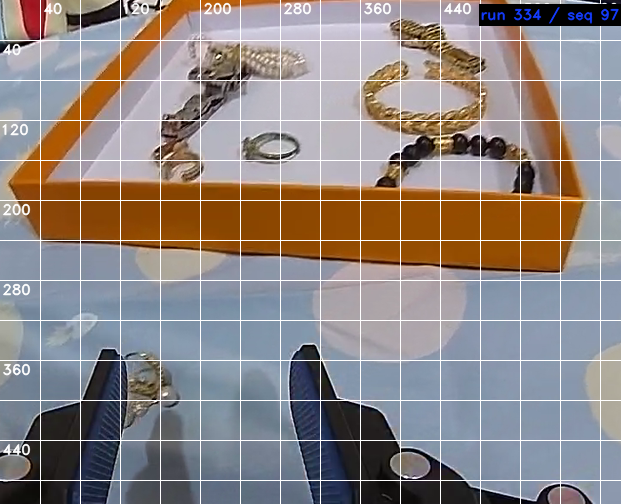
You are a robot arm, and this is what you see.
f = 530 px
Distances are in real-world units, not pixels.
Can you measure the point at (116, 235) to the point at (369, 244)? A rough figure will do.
9 cm
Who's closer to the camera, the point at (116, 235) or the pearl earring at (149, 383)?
the pearl earring at (149, 383)
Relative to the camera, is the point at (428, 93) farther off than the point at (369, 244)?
yes
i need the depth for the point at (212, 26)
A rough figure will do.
33 cm
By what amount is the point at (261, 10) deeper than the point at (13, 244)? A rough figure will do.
12 cm
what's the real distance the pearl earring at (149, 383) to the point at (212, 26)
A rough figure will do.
26 cm
